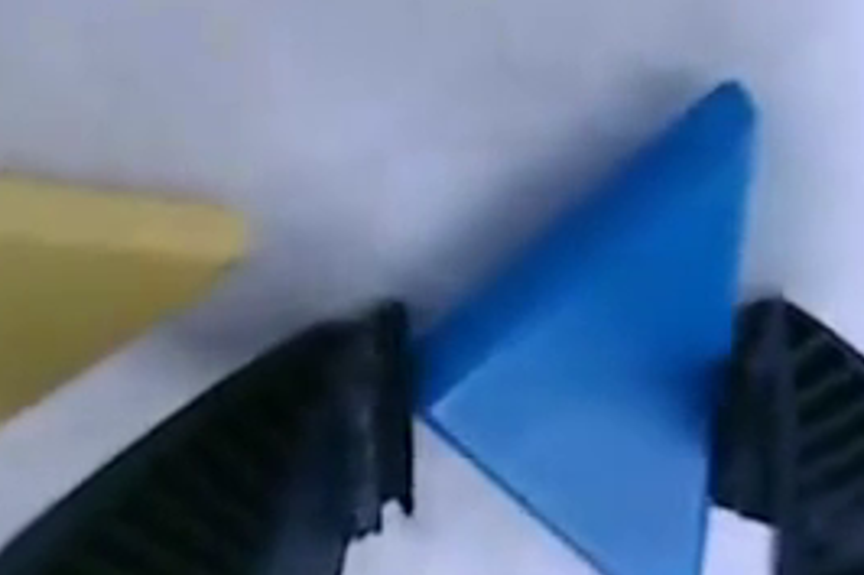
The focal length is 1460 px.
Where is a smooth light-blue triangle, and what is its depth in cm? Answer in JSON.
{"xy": [625, 290], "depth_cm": 11.3}
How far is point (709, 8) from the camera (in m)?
0.106
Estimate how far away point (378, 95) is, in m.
0.107
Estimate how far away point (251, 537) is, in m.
0.099
